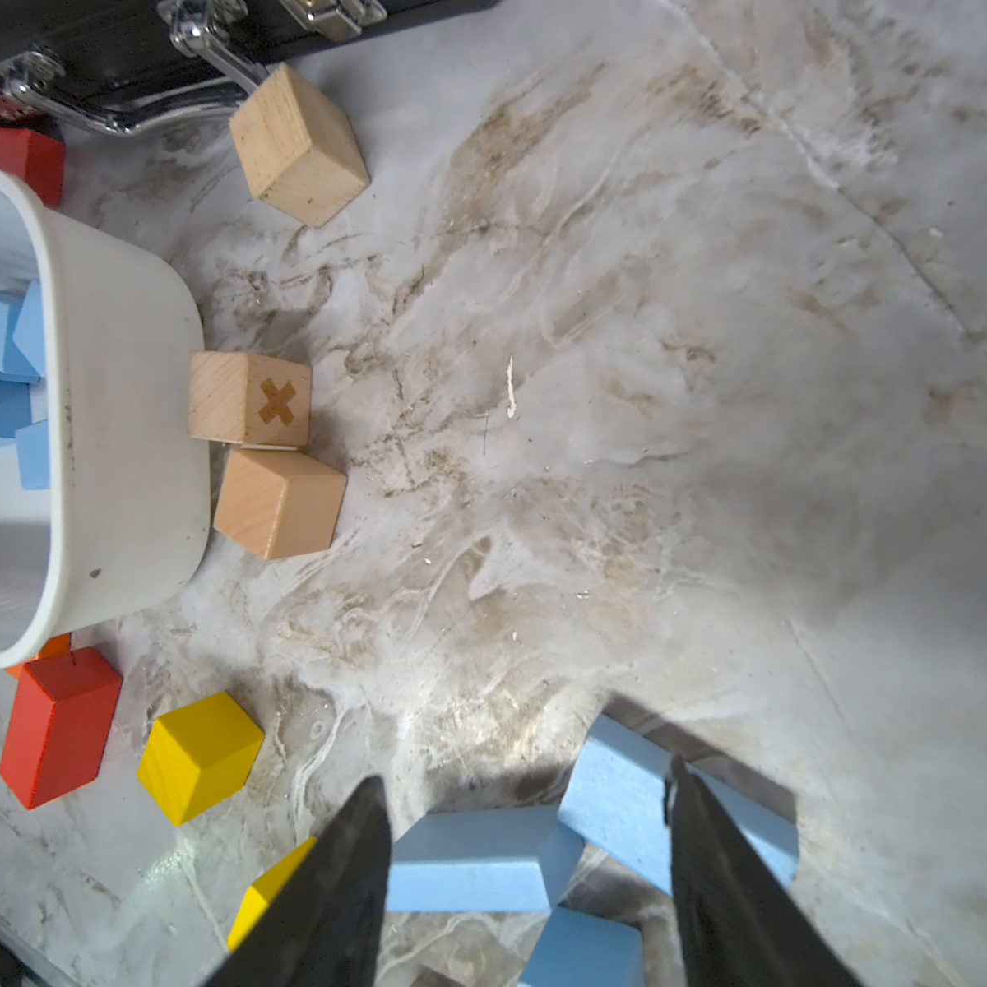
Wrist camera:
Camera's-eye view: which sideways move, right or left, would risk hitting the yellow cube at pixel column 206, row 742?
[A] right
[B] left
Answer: [B]
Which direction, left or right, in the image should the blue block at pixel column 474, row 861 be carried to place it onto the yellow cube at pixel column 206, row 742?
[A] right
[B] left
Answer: [B]
